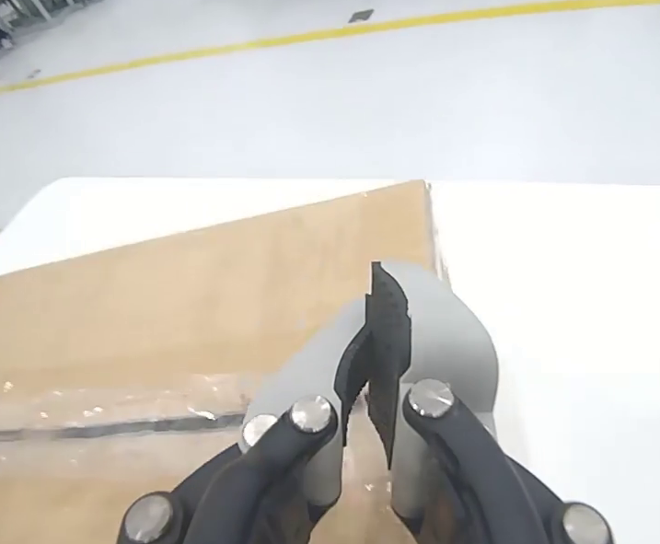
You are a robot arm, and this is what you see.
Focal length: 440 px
Query: How far does the surface at (256, 47) lie from the point of view of this shot (meters)? Digits only.
Result: 2.35
Query: Please report the distance between the lens and the surface at (144, 207). I need it in meters. Digits only.
Result: 0.64
Query: i need the depth for the surface at (253, 21)
I need it in meters. Digits only.
Result: 2.58
Query: Camera distance of the surface at (65, 14) (meters)? Digits only.
Result: 4.02
Query: Depth of the surface at (601, 69) from the viewer (meters)? Digits only.
Result: 1.41
